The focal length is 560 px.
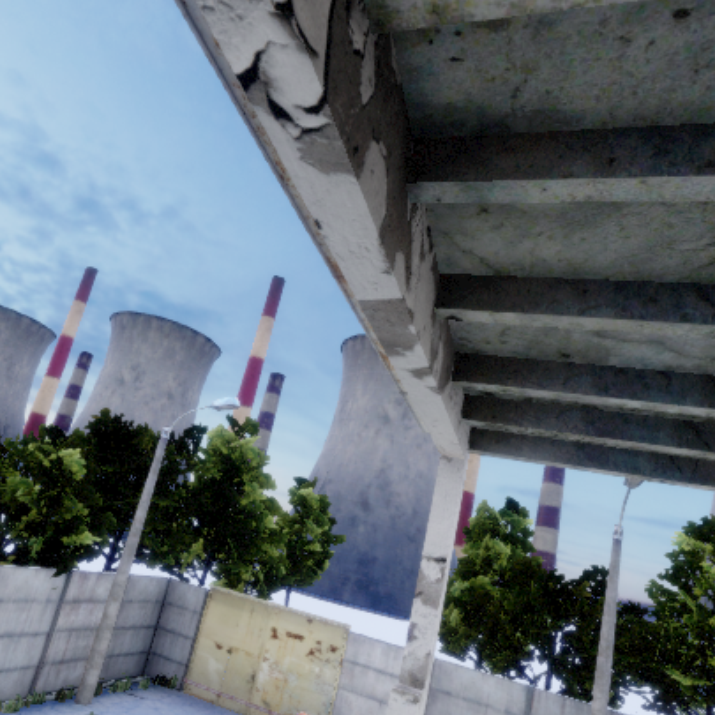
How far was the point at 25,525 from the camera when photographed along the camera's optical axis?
1644 cm

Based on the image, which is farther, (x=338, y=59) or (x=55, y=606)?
(x=55, y=606)

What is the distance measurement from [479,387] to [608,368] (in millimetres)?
1076

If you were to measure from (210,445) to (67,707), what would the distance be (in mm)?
13558

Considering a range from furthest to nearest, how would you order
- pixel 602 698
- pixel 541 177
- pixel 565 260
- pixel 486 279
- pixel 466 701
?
pixel 466 701 > pixel 602 698 > pixel 486 279 > pixel 565 260 > pixel 541 177

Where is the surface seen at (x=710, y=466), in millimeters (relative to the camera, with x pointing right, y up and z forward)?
(3794, -1232, 6377)

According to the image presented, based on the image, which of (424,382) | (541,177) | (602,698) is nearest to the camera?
(541,177)

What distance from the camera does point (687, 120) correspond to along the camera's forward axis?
2877 mm

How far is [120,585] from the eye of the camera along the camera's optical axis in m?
17.0

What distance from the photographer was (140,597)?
1965 cm

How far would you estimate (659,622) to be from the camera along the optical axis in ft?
68.5

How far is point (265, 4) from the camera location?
5.92 feet

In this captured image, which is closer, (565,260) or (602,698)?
(565,260)

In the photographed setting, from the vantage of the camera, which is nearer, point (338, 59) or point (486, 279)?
point (338, 59)

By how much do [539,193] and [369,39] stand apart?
115 centimetres

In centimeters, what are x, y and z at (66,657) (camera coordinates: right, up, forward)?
(-928, -957, 1639)

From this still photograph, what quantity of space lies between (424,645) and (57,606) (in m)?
14.5

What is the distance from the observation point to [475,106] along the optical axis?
3038 mm

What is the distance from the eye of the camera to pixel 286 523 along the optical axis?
35959 mm

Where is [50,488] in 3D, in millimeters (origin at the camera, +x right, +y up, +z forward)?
(-10022, -4290, 17255)

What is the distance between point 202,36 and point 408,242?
149 cm

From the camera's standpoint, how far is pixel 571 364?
514 centimetres

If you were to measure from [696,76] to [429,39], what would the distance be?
1.15m
